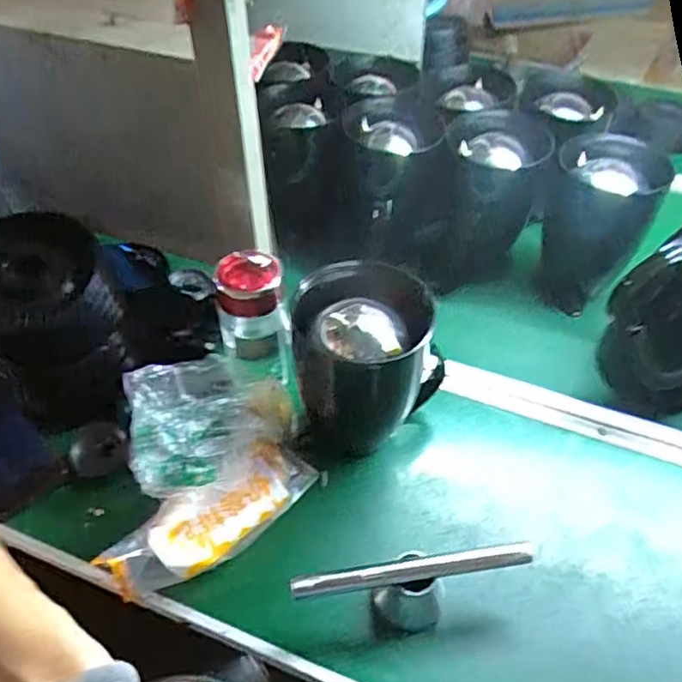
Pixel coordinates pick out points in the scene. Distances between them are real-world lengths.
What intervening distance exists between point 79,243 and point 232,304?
0.157m

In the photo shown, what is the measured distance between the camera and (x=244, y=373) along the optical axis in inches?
26.62

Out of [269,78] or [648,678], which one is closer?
[648,678]

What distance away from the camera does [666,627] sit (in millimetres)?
548

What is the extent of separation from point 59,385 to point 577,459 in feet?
1.840

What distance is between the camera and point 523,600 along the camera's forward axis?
559 mm

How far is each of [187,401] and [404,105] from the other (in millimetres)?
578

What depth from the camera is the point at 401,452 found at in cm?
65.3

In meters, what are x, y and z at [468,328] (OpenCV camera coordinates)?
(0.170, -0.017, 0.818)

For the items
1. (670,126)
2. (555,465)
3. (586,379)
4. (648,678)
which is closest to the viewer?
(648,678)

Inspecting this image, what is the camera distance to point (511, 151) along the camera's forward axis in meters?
0.786

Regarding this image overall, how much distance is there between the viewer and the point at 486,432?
2.238ft

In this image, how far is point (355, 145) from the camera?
33.81 inches

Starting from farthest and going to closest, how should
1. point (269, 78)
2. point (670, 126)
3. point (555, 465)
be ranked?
point (670, 126), point (269, 78), point (555, 465)

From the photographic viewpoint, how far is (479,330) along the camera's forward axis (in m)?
0.815

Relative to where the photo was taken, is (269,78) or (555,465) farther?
(269,78)

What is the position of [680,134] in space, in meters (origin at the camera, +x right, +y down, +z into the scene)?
(0.643, -0.391, 1.156)

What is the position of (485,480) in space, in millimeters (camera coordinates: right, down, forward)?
(152, 147, 645)

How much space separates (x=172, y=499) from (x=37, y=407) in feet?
0.740

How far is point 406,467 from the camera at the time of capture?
644 millimetres

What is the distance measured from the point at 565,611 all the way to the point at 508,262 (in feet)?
1.660

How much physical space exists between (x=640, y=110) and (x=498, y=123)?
19.47 inches

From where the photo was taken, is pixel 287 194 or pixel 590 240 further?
pixel 287 194
